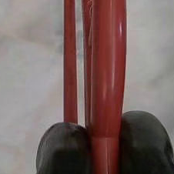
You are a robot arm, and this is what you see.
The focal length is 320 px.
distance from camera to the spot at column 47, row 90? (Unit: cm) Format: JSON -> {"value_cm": 65}
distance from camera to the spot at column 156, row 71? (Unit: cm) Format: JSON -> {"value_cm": 65}
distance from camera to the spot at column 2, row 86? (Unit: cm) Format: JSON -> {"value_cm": 65}
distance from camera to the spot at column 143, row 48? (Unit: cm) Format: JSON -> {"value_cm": 66}
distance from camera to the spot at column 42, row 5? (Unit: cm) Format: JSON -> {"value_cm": 67}
